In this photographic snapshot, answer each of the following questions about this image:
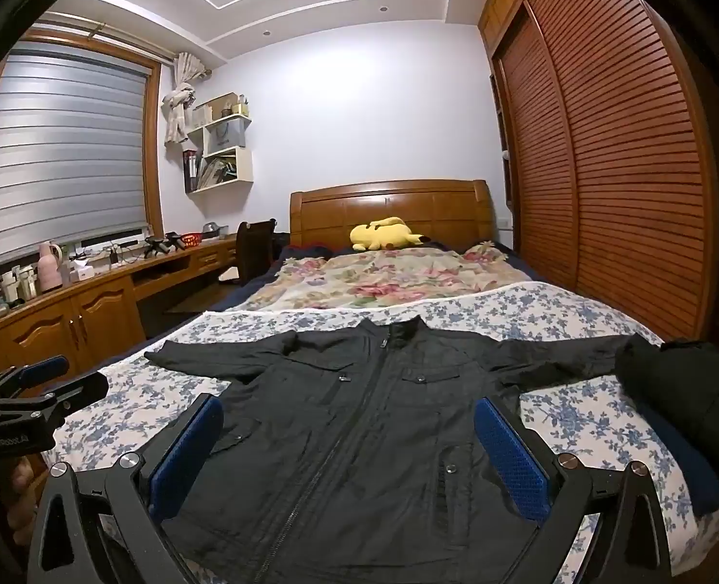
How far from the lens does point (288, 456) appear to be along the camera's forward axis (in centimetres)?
33.0

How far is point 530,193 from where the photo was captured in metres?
1.355

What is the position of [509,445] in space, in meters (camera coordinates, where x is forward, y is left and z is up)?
(0.078, -0.049, -0.048)

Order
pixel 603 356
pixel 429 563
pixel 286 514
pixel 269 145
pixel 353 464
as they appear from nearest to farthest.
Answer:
1. pixel 429 563
2. pixel 286 514
3. pixel 353 464
4. pixel 603 356
5. pixel 269 145

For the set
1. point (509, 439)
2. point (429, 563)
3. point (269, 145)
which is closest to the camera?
point (509, 439)

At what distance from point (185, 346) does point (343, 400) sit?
51.3 centimetres

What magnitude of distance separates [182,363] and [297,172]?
71.82 inches

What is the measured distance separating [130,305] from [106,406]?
90.5 cm

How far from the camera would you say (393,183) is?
6.528ft

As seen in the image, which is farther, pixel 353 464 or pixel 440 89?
pixel 440 89

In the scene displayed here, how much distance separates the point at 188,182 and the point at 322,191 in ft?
3.564

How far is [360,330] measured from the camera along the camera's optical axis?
744 millimetres

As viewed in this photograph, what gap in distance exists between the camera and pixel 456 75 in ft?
5.618

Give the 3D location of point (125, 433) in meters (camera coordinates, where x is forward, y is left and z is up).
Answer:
(0.347, 0.398, -0.233)

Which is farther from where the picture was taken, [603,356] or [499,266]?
[499,266]

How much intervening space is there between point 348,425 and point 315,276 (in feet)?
3.907

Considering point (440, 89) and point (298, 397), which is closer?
point (298, 397)

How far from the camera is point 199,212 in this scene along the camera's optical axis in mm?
2194

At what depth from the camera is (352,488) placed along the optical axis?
27.4 centimetres

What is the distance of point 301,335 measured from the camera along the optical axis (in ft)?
2.352

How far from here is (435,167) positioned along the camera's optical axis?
6.412ft

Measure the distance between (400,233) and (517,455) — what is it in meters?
1.817

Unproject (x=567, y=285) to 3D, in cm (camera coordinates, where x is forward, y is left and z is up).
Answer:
(101.8, -86.1, 4.3)
